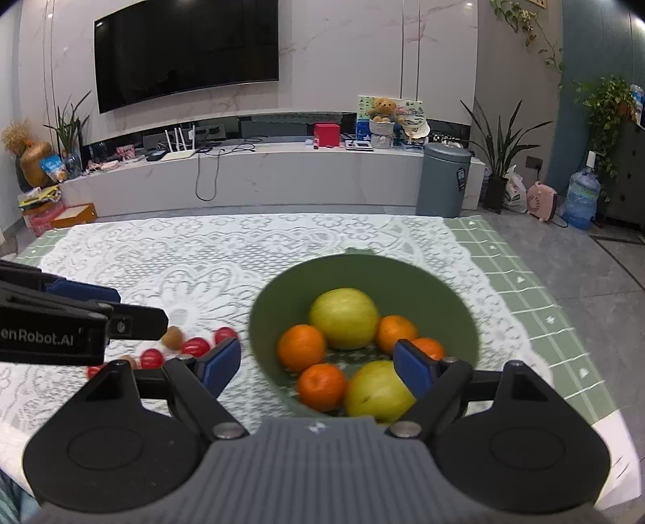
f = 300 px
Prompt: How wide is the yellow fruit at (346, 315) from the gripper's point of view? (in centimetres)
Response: 6.6

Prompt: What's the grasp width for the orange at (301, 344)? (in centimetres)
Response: 4.7

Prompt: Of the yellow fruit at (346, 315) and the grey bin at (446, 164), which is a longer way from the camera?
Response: grey bin

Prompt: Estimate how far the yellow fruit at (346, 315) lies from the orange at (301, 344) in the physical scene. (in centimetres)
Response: 5.1

